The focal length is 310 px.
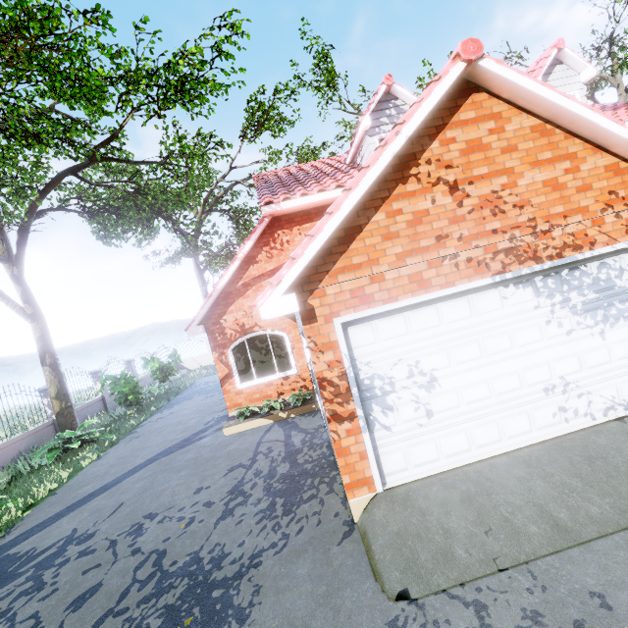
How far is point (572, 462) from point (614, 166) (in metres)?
4.32

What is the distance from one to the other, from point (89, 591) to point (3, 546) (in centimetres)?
362

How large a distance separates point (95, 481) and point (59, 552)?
10.1ft

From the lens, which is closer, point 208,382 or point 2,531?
point 2,531

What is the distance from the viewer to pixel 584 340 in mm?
4797

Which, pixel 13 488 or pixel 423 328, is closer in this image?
pixel 423 328

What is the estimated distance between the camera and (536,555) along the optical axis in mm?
3328

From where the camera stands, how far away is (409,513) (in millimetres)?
4031

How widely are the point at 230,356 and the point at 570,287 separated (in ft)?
28.6

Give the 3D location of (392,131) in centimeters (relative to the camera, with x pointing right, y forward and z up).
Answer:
(105, 421, 244)

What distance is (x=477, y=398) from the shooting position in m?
4.68

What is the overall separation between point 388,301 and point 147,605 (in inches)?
197

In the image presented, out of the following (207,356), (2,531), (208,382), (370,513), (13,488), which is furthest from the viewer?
(207,356)

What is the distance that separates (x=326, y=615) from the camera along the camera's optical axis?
129 inches

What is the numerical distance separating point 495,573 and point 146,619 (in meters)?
4.05

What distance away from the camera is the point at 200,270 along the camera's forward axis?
71.3 feet

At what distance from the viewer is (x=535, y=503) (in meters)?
3.80

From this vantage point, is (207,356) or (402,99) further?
(207,356)

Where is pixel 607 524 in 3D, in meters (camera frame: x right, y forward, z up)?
(3.22, 3.45, -2.31)

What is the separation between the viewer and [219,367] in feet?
33.3

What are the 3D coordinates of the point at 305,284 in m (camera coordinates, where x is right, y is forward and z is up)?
(-0.11, 4.33, 0.41)

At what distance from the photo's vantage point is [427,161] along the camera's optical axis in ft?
14.5

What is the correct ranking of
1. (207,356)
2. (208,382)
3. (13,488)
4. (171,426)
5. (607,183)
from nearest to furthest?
1. (607,183)
2. (13,488)
3. (171,426)
4. (208,382)
5. (207,356)
